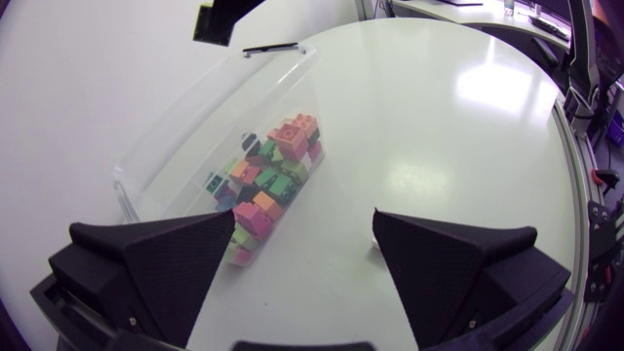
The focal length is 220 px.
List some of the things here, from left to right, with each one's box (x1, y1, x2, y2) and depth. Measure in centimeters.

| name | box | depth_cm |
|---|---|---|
| clear plastic bin | [113, 45, 324, 265] | 18.4 |
| colorful toy building block | [206, 175, 223, 194] | 18.5 |
| colorful toy building block | [230, 161, 250, 181] | 20.9 |
| colorful toy building block | [232, 223, 259, 252] | 24.3 |
| colorful toy building block | [233, 202, 272, 241] | 24.7 |
| colorful toy building block | [236, 186, 259, 205] | 23.1 |
| colorful toy building block | [242, 166, 262, 186] | 22.9 |
| colorful toy building block | [254, 191, 284, 220] | 26.5 |
| colorful toy building block | [254, 167, 279, 189] | 25.5 |
| colorful toy building block | [258, 140, 276, 163] | 23.7 |
| colorful toy building block | [268, 174, 296, 204] | 29.5 |
| colorful toy building block | [271, 147, 285, 166] | 25.9 |
| colorful toy building block | [274, 123, 307, 154] | 26.8 |
| colorful toy building block | [279, 139, 308, 161] | 29.5 |
| colorful toy building block | [281, 160, 308, 184] | 31.3 |
| colorful toy building block | [291, 114, 318, 138] | 29.9 |
| colorful toy building block | [308, 140, 322, 162] | 33.9 |

